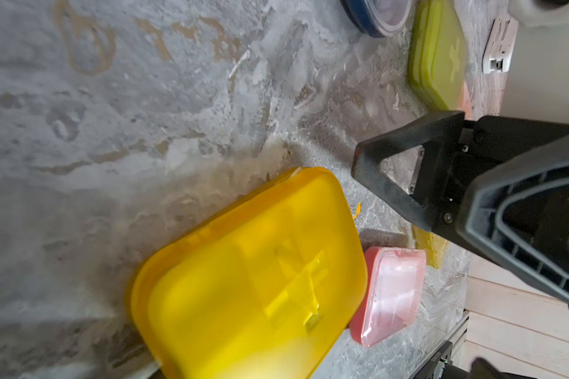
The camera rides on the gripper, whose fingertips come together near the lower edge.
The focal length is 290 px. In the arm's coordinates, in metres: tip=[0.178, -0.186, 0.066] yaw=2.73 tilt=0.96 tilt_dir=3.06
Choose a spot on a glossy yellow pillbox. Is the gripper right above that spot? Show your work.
Glossy yellow pillbox: at (245, 300)
Going straight down, the gripper lands at: (277, 346)
Offset right in the image ~ -0.010 m
Offset up in the image ~ 0.021 m
Image right, in the arm's axes = (cos(yaw), sin(yaw)) = (cos(2.73), sin(2.73)) = (-0.916, 0.400)
Image up, in the arm's axes = (-sin(yaw), cos(yaw)) = (-0.400, -0.916)
Move = offset right * image right + offset up * image up = -0.010 * (-0.916, 0.400) + 0.021 * (-0.400, -0.916) = (0.001, -0.023) m
Target = tip + move = (0.178, -0.186) + (0.001, -0.023) = (0.179, -0.209) m
Distance to move = sqrt(0.001**2 + (-0.023)**2) = 0.023 m
Lined up (within 0.02 m)? 0.023 >= 0.02, so no
